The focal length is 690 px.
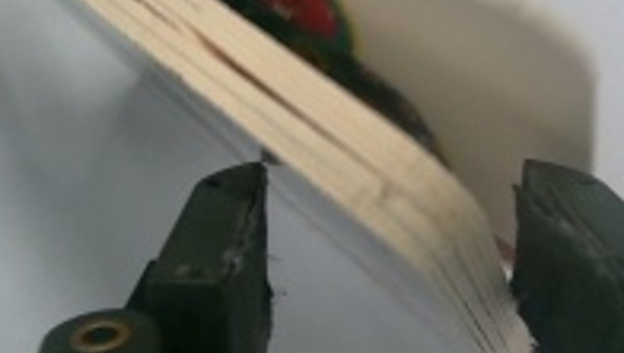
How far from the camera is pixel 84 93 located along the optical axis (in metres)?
0.268

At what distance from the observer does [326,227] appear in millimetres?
212

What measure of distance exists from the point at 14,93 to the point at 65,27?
4.0cm

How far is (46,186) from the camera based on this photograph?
24.3 centimetres

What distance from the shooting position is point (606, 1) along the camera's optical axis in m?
0.259

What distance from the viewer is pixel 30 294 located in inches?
8.53

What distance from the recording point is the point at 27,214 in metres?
0.236

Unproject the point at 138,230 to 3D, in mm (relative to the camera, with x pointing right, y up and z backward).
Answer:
(-56, -17, -225)

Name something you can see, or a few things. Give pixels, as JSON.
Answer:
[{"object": "book", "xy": [297, 116]}]

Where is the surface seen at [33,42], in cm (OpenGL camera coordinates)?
(-11.6, 5.6, -29.1)

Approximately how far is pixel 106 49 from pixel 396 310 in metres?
0.164

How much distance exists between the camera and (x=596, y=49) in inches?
9.66

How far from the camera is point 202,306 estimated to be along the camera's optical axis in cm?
7.1

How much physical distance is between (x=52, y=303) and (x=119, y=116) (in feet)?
0.251
